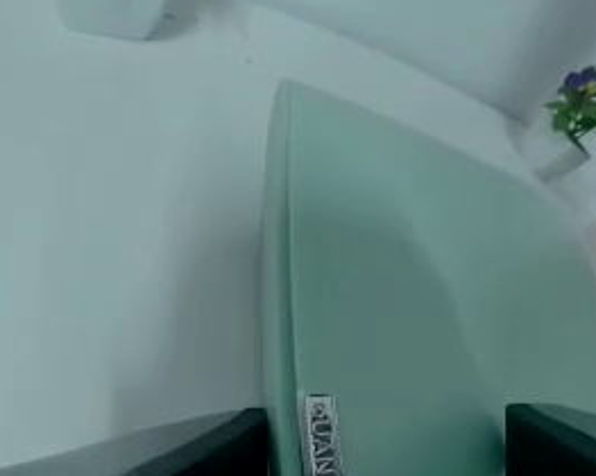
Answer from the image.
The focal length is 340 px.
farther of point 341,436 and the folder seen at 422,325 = The folder seen at 422,325
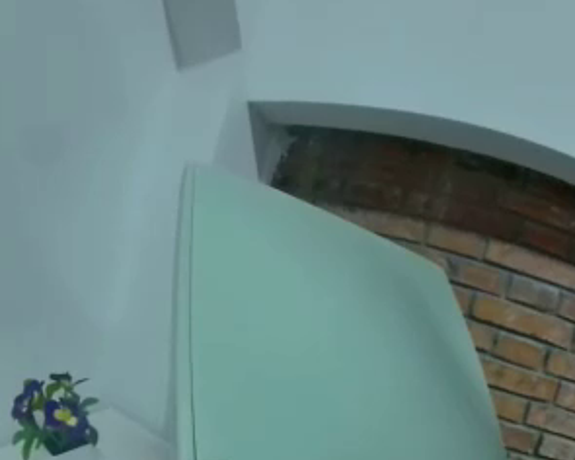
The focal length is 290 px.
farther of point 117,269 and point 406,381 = Point 117,269
